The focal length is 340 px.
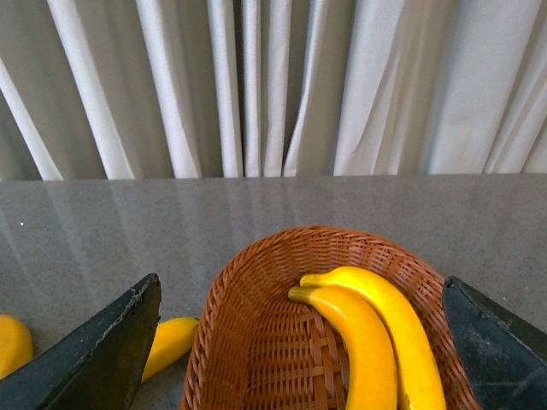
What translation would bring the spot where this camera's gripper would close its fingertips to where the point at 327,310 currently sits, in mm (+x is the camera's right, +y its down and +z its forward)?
(47, 81, 246)

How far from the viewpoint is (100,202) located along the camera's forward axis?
0.610m

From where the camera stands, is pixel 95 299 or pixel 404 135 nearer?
pixel 95 299

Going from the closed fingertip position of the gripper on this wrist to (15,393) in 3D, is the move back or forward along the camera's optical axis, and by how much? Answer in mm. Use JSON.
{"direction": "back", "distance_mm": 43}

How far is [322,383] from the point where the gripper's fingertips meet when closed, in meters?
0.248

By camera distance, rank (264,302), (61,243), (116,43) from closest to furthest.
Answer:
(264,302), (61,243), (116,43)

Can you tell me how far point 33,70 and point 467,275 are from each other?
758mm

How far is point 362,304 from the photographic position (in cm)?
33.5

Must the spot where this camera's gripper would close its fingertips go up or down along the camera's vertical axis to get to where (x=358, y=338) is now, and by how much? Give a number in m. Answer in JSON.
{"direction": "down", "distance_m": 0.092}

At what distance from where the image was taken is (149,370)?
0.314 metres

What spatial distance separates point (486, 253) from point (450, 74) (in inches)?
12.02

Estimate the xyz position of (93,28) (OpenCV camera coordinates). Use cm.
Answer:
(-28.5, -28.6, 53.3)

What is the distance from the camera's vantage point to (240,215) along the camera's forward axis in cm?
57.0

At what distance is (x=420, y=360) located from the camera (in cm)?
28.1

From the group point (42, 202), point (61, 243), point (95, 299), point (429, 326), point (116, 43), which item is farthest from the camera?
point (42, 202)

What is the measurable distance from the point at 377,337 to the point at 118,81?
1.898 feet

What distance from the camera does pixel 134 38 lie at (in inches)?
22.45

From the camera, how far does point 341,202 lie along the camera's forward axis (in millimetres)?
600

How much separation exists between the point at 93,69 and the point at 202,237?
33.3 centimetres

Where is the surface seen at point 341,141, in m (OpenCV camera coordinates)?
(0.127, -0.127, 0.638)

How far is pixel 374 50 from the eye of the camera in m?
0.528

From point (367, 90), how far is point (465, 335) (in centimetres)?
54.0

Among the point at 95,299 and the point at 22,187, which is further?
the point at 22,187

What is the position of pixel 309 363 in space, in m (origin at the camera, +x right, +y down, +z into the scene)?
(0.034, 0.147, 0.322)

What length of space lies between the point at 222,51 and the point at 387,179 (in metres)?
0.386

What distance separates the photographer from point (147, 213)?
1.896 ft

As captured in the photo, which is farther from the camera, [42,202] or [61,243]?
[42,202]
